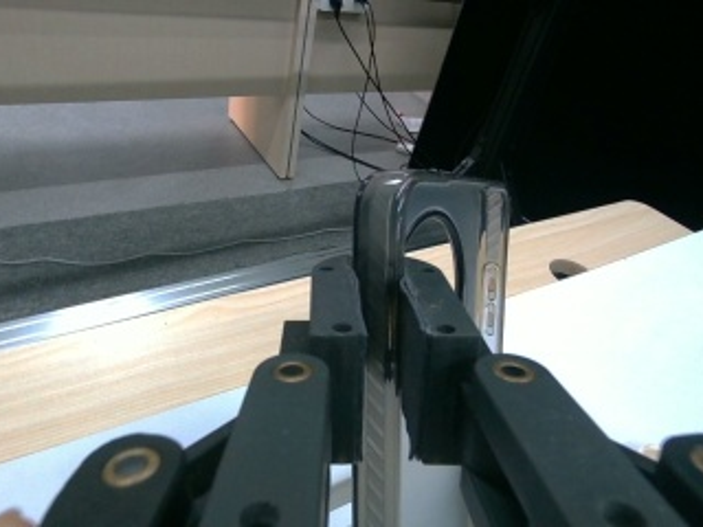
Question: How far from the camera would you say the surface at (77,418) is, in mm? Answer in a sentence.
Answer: The surface at (77,418) is at a depth of 278 mm.

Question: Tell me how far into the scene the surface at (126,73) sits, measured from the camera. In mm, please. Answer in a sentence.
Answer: The depth of the surface at (126,73) is 1306 mm.

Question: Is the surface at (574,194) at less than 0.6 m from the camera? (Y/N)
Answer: N

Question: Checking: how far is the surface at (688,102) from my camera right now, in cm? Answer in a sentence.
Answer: Looking through the camera, the surface at (688,102) is about 104.3 cm away.

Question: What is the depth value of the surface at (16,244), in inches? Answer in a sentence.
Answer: Relative to the camera, the surface at (16,244) sits at a depth of 50.4 in.

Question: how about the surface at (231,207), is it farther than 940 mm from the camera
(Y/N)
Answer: Y

